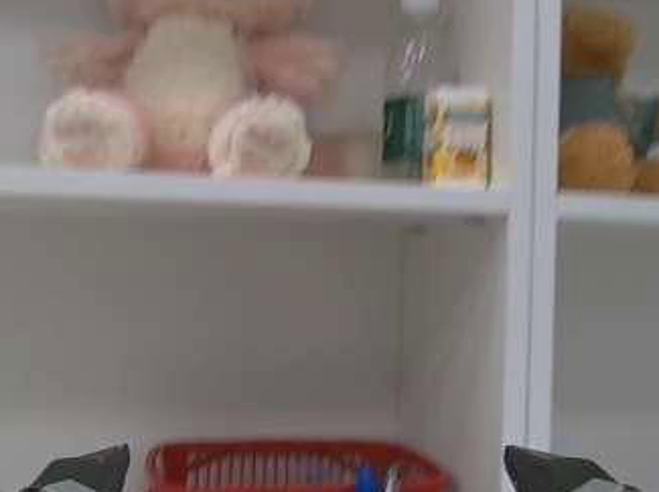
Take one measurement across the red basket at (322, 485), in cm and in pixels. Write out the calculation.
True size ≈ 23.8 cm
Edges: (151, 485), (451, 485)
Size in pixels = 451 − 151 = 300 px
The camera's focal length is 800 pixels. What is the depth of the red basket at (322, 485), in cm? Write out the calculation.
Distance from the camera = focal length × true size ÷ size in pixels = 800 × 23.8 ÷ 300 = 63.5 cm
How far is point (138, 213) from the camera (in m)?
0.637
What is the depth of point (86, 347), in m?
0.752
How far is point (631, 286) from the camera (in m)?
0.855
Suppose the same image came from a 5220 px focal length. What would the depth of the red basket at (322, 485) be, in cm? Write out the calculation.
Distance from the camera = focal length × true size ÷ size in pixels = 5220 × 23.8 ÷ 300 = 414.1 cm
